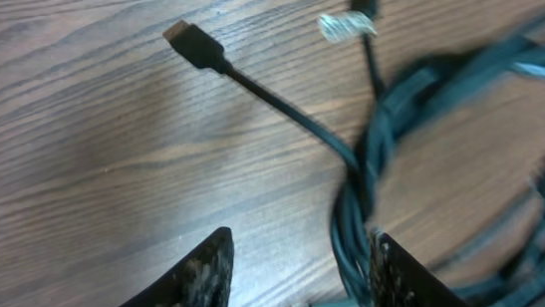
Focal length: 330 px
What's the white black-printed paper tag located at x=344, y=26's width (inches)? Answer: 1.0 inches.
